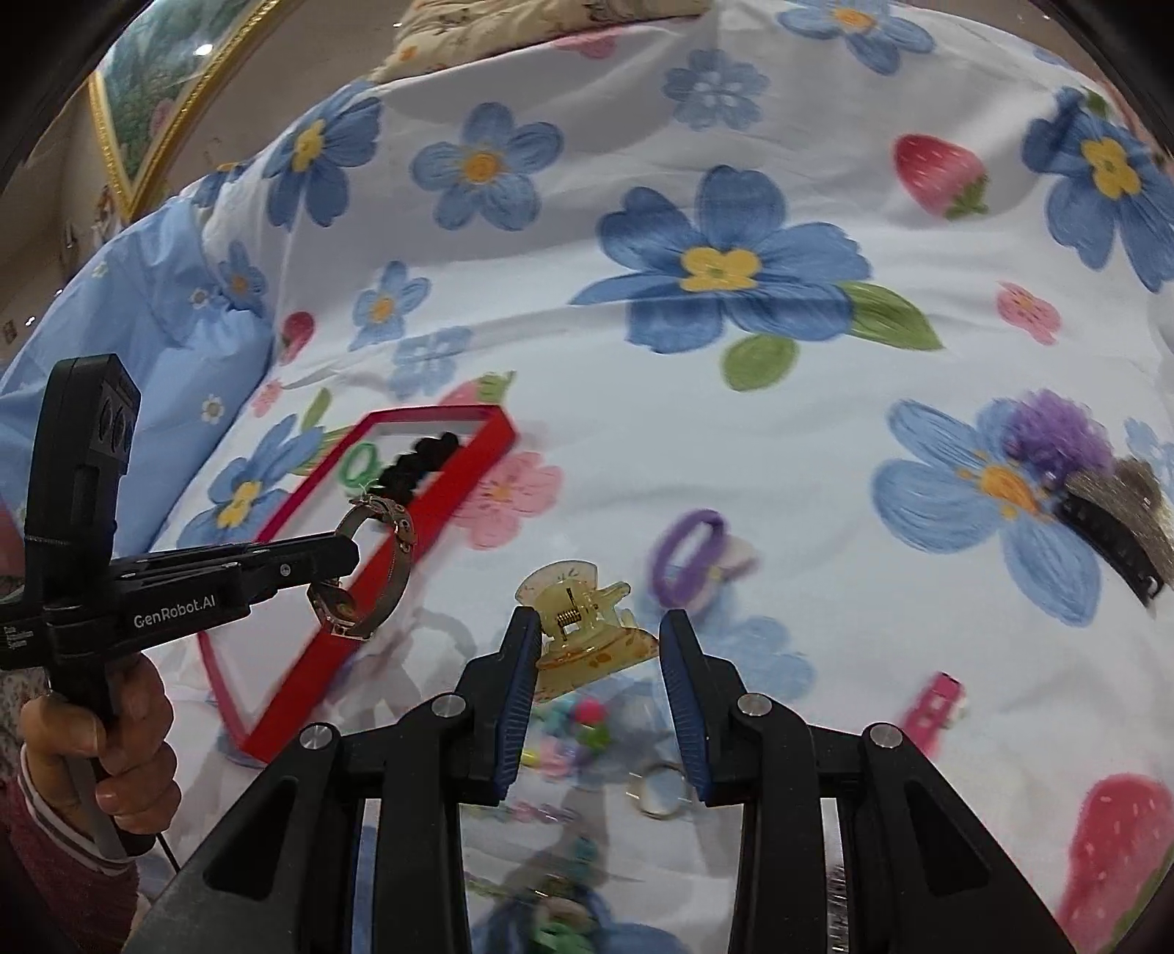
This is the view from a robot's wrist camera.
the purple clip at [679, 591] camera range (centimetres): 18.9
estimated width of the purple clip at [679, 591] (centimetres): 2.5
